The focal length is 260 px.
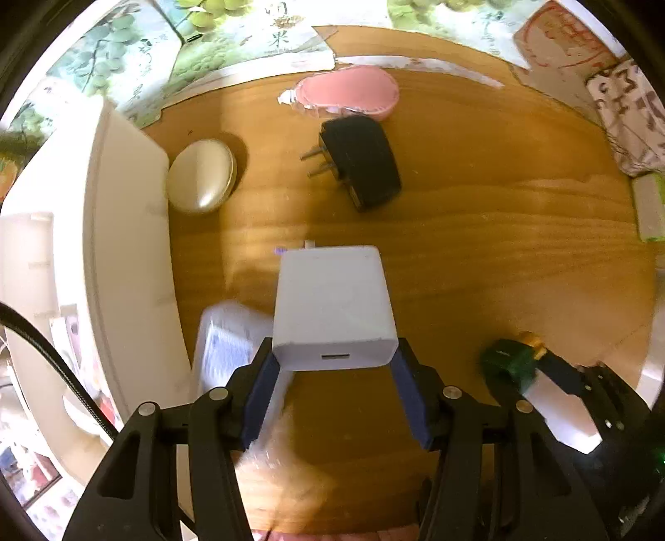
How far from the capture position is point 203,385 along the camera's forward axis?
0.16m

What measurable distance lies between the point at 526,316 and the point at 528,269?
0.123 feet

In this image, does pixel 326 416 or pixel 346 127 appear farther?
pixel 326 416

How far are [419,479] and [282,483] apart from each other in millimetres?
125

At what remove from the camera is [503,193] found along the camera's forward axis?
15.4 cm

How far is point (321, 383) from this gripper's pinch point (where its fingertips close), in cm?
5.0

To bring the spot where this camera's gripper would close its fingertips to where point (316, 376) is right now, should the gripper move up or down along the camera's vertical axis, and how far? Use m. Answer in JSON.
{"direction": "down", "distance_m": 0.031}

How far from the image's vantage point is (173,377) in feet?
0.44

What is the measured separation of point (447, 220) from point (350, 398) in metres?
0.14

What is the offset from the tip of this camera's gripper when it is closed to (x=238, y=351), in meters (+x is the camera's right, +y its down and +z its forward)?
(-0.062, 0.013, 0.026)

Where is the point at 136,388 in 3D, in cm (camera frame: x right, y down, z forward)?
(-10.3, 5.8, 9.5)

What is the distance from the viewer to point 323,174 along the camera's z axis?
15.5 centimetres

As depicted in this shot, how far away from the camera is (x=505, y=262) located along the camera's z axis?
0.519ft

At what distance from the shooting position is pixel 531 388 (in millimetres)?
117

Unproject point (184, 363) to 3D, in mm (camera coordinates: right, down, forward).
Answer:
(-105, 60, 151)

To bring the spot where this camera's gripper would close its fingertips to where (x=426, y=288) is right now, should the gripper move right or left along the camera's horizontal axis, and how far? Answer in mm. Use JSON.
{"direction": "right", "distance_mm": 62}

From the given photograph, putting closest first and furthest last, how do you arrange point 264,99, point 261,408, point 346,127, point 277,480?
point 261,408 → point 346,127 → point 264,99 → point 277,480

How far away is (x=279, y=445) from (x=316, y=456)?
31mm

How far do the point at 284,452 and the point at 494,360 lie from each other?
6.86 inches

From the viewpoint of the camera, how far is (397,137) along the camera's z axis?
0.500 feet

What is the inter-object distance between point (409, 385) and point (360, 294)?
0.04m

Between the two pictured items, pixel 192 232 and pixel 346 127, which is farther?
pixel 192 232

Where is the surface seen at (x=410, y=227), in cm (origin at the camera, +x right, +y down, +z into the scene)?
(5.0, -3.3, 15.7)

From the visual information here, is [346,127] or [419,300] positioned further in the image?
[419,300]

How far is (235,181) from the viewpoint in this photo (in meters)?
0.15

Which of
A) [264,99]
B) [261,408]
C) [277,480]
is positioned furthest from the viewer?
[277,480]

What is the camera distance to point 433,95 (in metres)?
0.15
